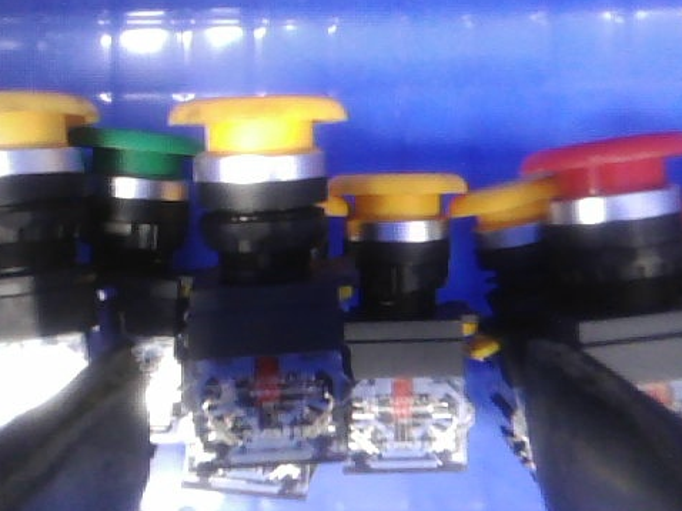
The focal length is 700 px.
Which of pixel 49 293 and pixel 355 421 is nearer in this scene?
pixel 49 293

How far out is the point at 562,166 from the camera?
0.155 metres

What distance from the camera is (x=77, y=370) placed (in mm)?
154

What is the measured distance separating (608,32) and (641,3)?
1.3cm

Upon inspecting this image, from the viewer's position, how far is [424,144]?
21.0 cm

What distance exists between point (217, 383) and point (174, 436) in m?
0.042

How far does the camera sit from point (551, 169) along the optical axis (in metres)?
0.158

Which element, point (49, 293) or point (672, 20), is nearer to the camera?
point (49, 293)

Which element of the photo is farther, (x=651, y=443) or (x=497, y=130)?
(x=497, y=130)

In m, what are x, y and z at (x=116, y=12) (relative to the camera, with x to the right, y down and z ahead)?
(-0.069, -0.075, 0.213)

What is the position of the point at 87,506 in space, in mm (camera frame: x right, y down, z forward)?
(-32, 32, 90)

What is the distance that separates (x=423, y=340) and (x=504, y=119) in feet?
0.241

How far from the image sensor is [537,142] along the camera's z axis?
0.209 m

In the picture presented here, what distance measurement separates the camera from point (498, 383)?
205mm

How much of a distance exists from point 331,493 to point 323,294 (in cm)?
8.9

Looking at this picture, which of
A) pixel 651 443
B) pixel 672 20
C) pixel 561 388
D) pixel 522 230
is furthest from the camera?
pixel 672 20

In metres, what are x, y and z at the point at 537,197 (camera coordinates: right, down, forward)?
(0.048, -0.014, 0.173)

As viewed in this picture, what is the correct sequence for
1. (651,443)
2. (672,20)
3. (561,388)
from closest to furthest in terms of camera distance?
(651,443)
(561,388)
(672,20)

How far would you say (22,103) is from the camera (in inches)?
5.87

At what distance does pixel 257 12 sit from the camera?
0.696 ft

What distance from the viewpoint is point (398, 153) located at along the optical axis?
21.0 centimetres

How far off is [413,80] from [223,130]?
0.081 m

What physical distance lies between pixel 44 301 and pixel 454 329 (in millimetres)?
99
